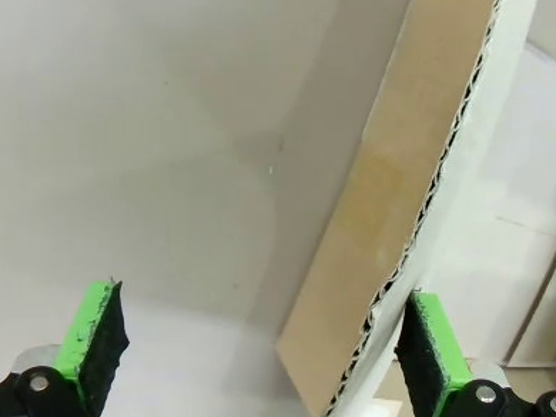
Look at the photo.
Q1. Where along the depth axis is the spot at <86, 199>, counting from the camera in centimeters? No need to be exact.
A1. 26 centimeters.

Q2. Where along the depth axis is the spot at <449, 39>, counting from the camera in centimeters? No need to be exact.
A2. 25 centimeters.

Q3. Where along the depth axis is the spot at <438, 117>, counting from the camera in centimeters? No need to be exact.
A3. 24 centimeters.

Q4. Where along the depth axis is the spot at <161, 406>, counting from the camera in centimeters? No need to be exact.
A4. 32 centimeters.

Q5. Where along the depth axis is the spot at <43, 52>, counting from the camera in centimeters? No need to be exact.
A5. 23 centimeters.

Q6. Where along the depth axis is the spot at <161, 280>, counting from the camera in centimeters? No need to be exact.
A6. 29 centimeters.

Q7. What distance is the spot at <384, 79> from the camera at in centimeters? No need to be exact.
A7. 29 centimeters.

